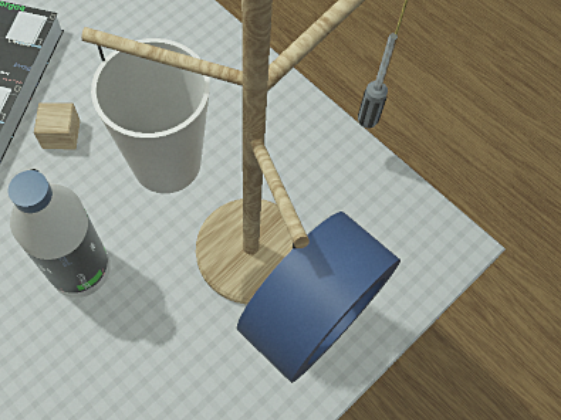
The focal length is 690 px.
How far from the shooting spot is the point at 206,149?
729 mm

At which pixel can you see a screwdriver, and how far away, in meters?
(377, 90), 0.626 meters

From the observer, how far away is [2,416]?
610 millimetres

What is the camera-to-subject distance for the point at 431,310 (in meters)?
0.67

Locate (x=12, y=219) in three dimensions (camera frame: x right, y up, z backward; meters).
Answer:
(-0.215, -0.007, -0.541)

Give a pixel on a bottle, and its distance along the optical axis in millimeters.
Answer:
(57,234), 536 millimeters

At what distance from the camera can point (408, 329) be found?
66.2 cm

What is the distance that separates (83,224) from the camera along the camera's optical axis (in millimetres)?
557

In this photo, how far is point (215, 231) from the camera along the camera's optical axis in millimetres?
677

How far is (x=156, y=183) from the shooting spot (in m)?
0.49

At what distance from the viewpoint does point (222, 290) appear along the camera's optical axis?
0.65 metres
